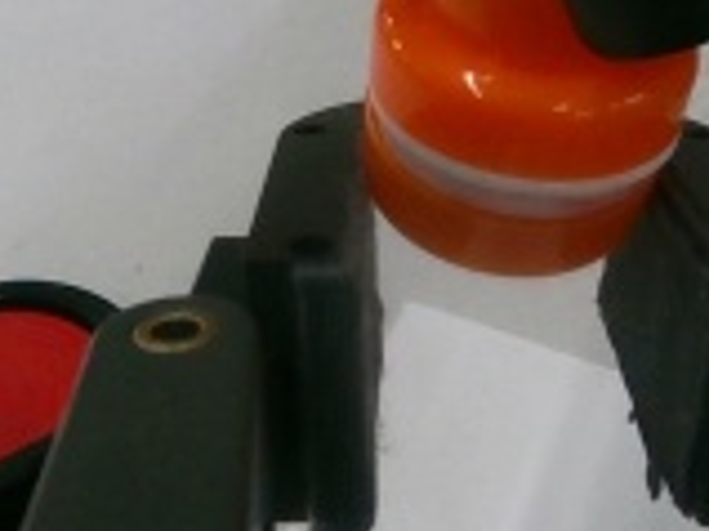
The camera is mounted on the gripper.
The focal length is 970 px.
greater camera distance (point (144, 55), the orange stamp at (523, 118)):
point (144, 55)
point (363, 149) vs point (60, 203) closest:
point (363, 149)
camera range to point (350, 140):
3.9 inches
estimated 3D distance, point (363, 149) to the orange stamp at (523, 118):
0.9 inches
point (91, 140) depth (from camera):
8.8 inches
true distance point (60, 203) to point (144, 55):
1.8 inches
